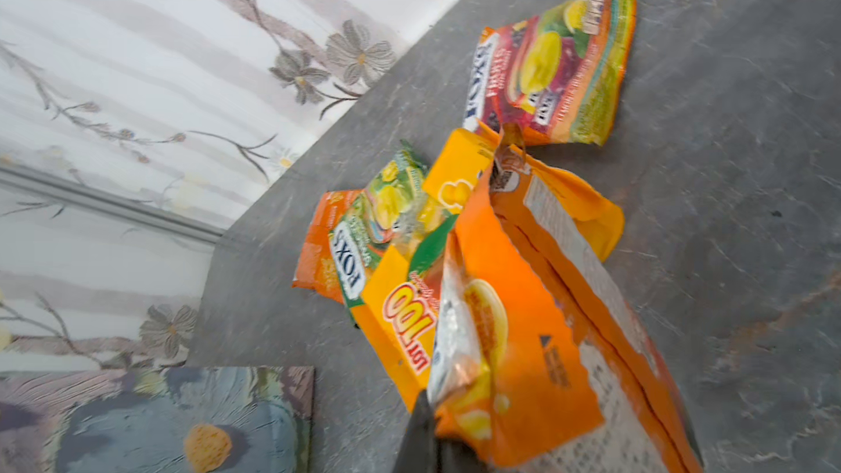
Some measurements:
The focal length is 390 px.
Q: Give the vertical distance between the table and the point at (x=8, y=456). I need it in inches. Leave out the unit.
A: 9.0
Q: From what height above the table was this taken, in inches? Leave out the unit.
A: 10.0
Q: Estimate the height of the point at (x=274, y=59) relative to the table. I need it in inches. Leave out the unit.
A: 4.6
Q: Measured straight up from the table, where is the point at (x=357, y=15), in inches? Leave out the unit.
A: 2.6
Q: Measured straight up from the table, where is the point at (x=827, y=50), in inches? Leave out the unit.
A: 0.0
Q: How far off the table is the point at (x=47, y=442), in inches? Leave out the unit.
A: 8.4
